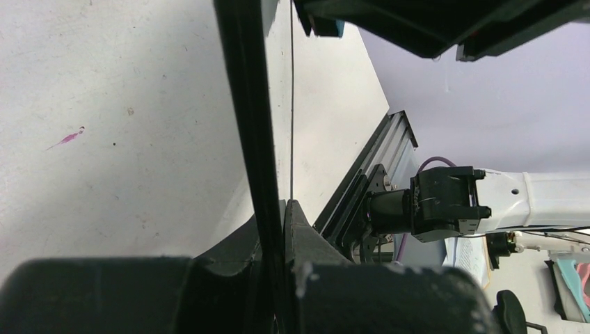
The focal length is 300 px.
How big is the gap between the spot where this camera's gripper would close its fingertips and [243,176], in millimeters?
141

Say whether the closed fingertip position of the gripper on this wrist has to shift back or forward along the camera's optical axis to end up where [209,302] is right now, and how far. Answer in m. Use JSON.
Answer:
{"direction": "back", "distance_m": 0.107}

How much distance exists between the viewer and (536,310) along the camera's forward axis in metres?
2.007

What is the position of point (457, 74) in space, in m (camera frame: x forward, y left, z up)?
(0.566, -0.312, 0.182)

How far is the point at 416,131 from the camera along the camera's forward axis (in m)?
0.672

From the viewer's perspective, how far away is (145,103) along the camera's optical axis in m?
0.223

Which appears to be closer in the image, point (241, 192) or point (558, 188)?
point (241, 192)

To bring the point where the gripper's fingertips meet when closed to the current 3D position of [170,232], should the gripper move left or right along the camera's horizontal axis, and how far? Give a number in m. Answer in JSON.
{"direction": "left", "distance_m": 0.085}

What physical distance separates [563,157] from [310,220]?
1.788 ft

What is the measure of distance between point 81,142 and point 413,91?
23.50 inches

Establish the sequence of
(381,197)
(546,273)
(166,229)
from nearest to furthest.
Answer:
(166,229) < (381,197) < (546,273)

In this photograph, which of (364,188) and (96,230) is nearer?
(96,230)

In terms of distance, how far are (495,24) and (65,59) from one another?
24.1cm

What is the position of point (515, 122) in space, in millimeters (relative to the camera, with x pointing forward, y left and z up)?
(567, -423, 92)

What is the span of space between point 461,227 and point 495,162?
0.377m

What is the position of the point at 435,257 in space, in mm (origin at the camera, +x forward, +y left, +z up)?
(667, -318, -192)

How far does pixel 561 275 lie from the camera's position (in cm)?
209.4

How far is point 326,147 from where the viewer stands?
0.404 m

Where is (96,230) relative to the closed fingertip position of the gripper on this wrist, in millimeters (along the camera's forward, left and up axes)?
(35, 117, -20)

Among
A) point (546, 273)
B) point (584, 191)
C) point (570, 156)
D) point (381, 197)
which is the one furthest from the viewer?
point (546, 273)

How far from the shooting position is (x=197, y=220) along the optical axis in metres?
0.239

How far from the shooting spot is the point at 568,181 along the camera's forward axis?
31.6cm

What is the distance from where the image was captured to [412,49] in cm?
16.7

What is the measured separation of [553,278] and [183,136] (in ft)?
9.170

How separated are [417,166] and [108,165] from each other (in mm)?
632

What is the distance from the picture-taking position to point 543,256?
7.333 ft

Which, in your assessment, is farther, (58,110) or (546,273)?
(546,273)
